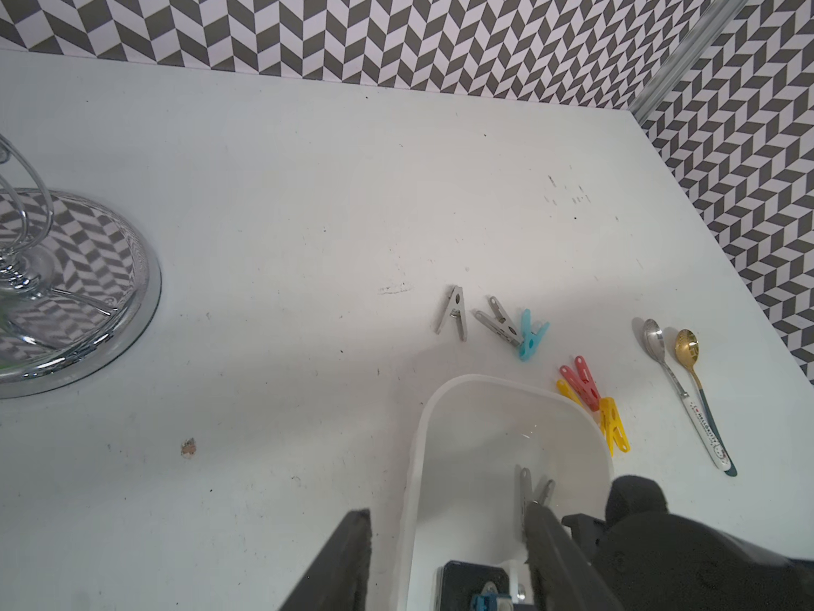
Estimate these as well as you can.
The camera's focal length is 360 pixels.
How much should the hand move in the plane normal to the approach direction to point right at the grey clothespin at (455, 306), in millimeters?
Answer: 28 mm right, then 82 mm down
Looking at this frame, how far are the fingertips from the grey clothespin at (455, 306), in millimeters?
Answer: About 294 mm
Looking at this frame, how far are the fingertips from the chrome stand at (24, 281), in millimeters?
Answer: About 323 mm
